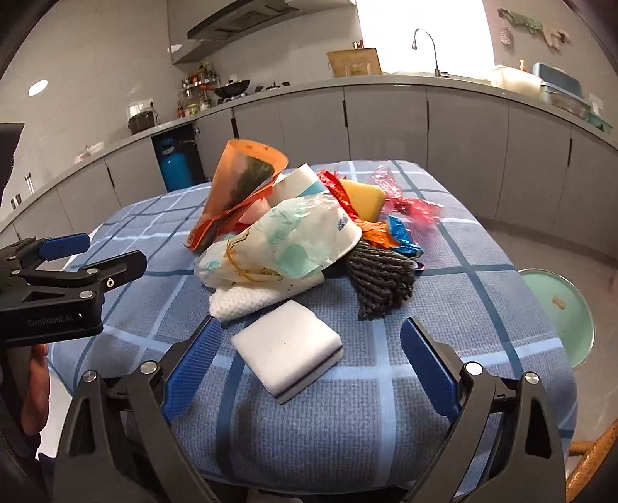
Please report the distance between the lens and the surface at (455, 302). (in millimetres) Number only.
177
I'd like the distance from the camera to the surface at (236, 90). (in millimetres) Number only.
1510
Is it the surface at (162, 177) or the surface at (231, 293) that's closer to the camera?
surface at (231, 293)
The surface at (330, 178) or the surface at (223, 159), which one's closer?
surface at (223, 159)
What distance is the surface at (408, 149) from the camera at? (in millimetres) Number only.
1052
